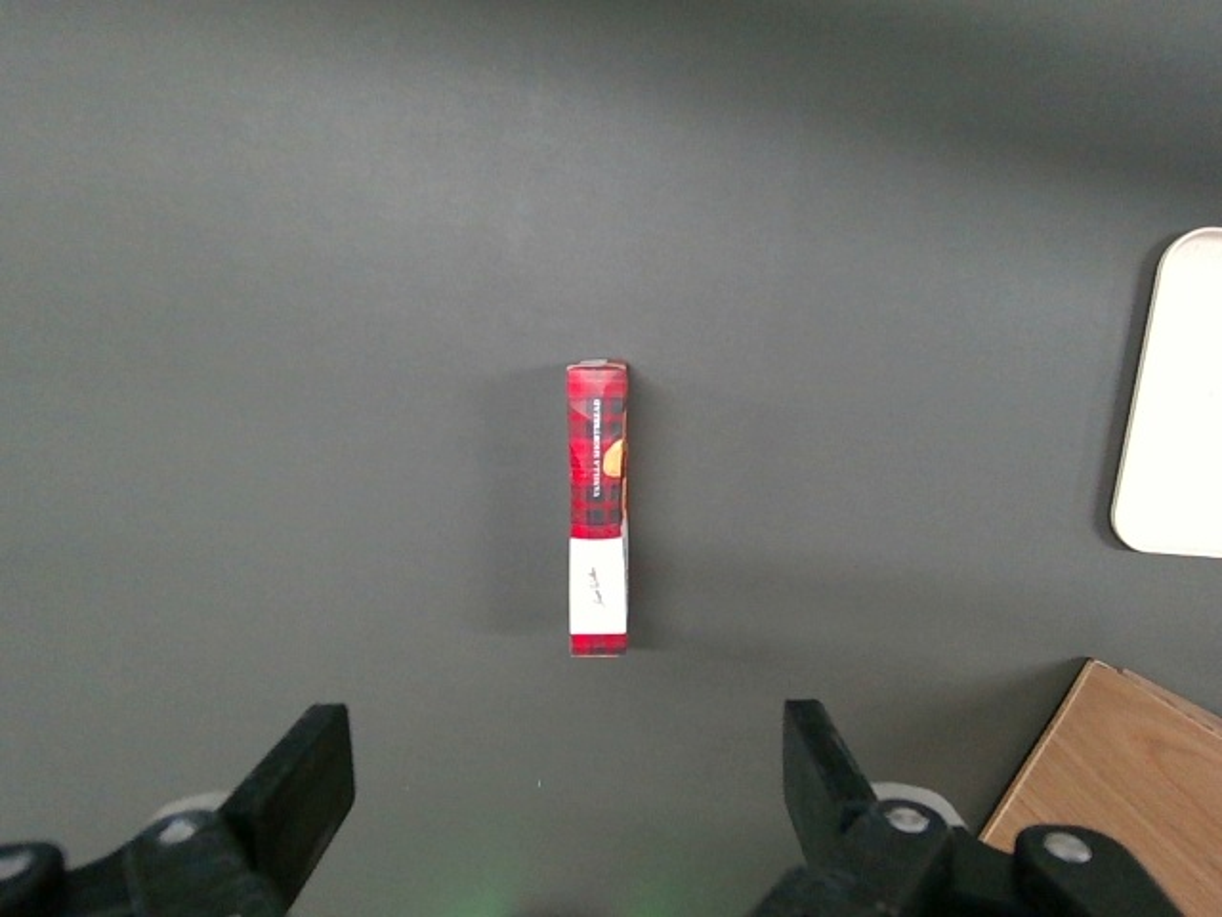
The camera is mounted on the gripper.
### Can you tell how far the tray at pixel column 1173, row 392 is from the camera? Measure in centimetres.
approximately 60.8 centimetres

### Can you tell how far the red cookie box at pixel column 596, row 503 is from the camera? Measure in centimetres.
approximately 52.5 centimetres

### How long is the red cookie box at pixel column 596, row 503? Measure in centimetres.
approximately 21.4 centimetres

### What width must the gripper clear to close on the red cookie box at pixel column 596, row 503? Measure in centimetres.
approximately 4.0 centimetres

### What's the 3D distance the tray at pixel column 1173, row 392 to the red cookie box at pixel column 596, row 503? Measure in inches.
approximately 19.3 inches

